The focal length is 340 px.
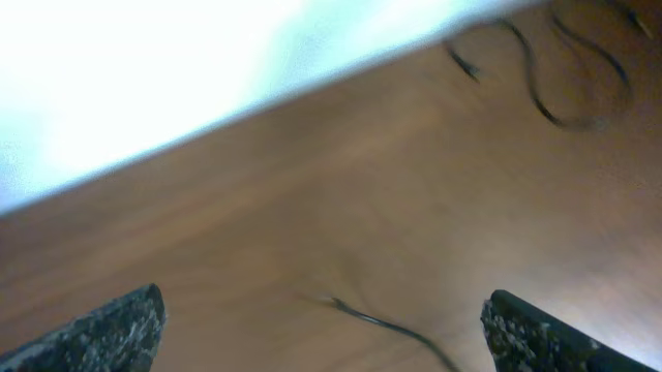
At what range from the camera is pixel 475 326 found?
393 millimetres

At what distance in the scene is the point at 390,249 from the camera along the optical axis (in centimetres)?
42.9

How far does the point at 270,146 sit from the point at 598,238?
1.475ft

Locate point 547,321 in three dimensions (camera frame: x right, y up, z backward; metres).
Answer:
(0.048, -0.030, -0.075)

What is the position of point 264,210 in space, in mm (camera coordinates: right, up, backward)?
(-92, -31, -453)

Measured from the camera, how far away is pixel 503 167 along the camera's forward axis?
461 millimetres

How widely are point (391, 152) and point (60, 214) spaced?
47.0 cm

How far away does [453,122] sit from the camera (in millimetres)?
488

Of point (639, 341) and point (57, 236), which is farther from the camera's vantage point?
point (57, 236)

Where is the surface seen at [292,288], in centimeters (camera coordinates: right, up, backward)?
(-5.0, -12.6, -41.7)

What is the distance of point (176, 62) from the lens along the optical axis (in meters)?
0.397

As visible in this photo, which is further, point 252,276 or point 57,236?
point 57,236

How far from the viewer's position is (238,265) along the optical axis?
16.90 inches

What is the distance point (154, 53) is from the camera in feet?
1.224

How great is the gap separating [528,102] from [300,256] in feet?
1.312

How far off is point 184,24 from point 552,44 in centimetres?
54.1

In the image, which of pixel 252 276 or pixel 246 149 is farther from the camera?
pixel 246 149

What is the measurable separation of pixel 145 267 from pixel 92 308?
7.7 centimetres

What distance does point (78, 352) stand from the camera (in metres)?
0.061

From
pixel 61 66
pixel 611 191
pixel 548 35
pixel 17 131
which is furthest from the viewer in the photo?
pixel 548 35

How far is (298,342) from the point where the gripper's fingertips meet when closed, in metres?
0.337

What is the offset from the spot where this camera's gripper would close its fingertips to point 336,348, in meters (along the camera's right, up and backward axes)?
(0.006, -0.155, -0.296)

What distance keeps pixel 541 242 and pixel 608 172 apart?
146mm

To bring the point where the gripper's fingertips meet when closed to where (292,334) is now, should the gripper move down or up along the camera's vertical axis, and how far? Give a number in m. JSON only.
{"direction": "down", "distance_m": 0.141}

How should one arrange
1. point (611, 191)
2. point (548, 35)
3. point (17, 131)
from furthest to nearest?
point (548, 35), point (611, 191), point (17, 131)

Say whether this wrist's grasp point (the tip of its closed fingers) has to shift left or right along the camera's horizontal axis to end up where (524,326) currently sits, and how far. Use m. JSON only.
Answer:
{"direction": "right", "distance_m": 0.047}

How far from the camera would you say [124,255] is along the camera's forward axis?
43.9cm
